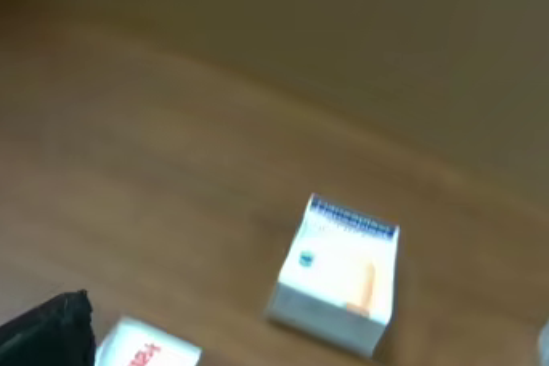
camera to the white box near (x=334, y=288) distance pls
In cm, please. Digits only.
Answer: 34.7
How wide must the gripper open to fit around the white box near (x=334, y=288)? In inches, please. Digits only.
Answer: 3.1
